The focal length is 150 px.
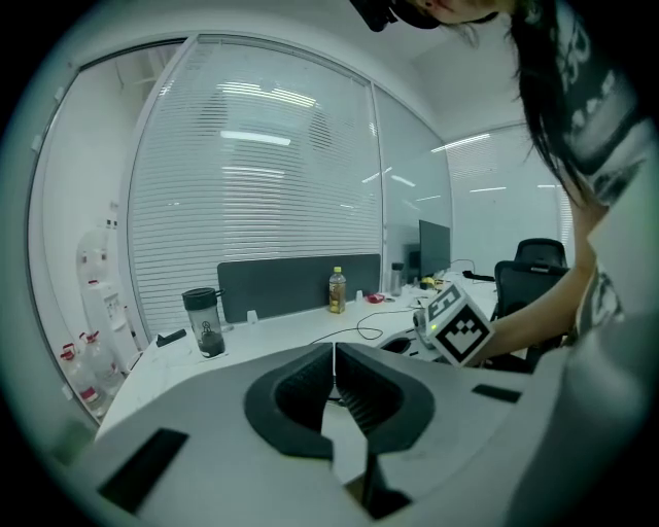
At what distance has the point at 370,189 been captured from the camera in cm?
86.4

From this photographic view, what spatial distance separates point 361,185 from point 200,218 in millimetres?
810

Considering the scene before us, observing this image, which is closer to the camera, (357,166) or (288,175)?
(288,175)

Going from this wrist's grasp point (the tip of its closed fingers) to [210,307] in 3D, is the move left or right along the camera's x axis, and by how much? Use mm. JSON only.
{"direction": "left", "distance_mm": 340}

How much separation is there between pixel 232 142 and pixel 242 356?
798 millimetres

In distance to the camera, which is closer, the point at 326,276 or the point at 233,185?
the point at 233,185

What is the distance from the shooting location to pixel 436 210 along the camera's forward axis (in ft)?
4.356

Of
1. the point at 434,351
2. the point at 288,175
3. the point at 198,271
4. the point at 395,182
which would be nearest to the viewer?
the point at 434,351

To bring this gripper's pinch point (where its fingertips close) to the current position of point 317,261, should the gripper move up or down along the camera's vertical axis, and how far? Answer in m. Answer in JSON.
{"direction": "up", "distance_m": 0.061}

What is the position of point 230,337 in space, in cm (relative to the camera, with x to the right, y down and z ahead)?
(-35.9, 26.0, 46.2)

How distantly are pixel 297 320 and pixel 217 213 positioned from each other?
53.2 centimetres

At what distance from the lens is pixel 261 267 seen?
1.872ft

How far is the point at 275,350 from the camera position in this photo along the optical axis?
42.1cm

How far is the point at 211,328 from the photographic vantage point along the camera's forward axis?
1.172 feet

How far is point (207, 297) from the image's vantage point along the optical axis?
34.5cm

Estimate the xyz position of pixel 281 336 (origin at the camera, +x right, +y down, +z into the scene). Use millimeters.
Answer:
(-174, 254, 499)

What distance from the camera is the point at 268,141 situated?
555mm

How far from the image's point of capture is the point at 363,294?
862 mm

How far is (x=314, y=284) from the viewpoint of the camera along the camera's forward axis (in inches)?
27.47

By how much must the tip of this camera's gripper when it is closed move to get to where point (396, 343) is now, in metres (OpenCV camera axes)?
(0.100, 0.078, 0.119)

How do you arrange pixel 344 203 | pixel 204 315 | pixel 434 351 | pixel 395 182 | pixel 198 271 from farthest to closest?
pixel 395 182
pixel 344 203
pixel 198 271
pixel 204 315
pixel 434 351

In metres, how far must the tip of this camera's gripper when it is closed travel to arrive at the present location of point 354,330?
0.478

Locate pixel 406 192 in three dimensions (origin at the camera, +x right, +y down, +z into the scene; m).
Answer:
(0.562, -0.534, 1.044)

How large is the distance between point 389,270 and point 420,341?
85.1cm

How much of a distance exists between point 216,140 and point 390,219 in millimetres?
1026

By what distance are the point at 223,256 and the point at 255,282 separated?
0.529 ft
